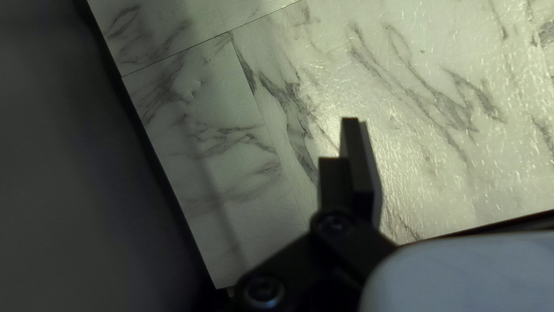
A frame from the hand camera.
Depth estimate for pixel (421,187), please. About 52 centimeters
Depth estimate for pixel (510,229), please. About 50 centimeters
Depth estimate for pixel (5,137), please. About 45 centimeters
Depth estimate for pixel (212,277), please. About 63 centimeters
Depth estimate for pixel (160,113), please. About 58 centimeters
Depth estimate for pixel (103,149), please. About 56 centimeters
